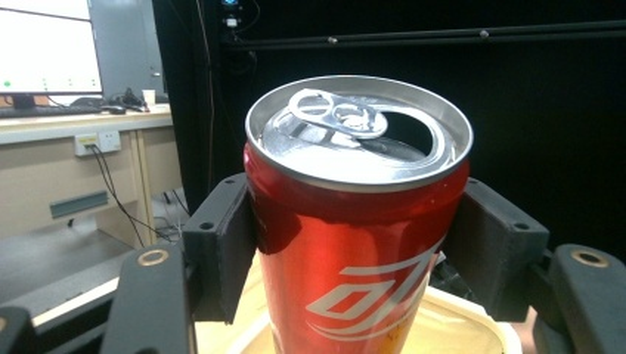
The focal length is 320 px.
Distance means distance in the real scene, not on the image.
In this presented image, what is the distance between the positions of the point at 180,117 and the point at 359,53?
81.5 cm

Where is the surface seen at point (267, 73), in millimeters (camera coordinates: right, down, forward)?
(-197, -454, 1393)

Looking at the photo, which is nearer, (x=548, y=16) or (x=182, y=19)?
(x=548, y=16)

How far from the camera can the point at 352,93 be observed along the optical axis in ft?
0.391

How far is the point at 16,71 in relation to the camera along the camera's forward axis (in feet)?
4.532

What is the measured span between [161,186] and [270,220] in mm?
1783

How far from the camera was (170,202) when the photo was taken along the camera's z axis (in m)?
2.335

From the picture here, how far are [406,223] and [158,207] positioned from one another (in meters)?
2.442

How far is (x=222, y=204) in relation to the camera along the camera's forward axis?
8.3 cm

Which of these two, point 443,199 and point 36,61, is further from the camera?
point 36,61

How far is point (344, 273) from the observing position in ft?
0.260

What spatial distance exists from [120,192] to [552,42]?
5.668 feet

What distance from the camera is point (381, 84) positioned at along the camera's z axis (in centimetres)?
11.5

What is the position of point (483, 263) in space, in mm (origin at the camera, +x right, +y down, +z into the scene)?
(44, 22, 83)

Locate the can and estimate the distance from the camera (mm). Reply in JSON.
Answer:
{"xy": [355, 244], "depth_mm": 74}

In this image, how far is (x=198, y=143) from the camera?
4.905 ft

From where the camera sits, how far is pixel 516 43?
0.853 m

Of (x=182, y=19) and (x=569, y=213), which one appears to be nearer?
(x=569, y=213)
